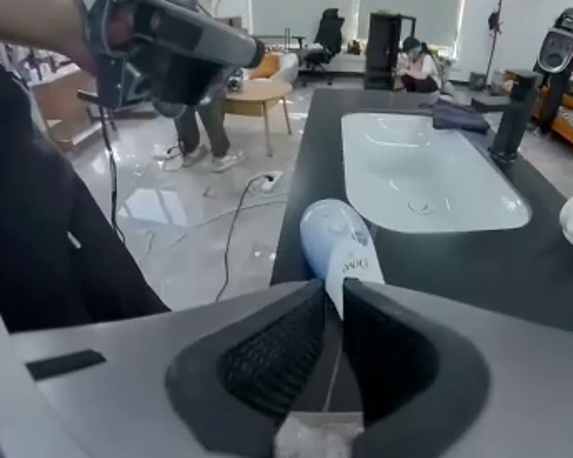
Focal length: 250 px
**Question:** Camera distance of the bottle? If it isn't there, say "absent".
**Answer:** 234 mm

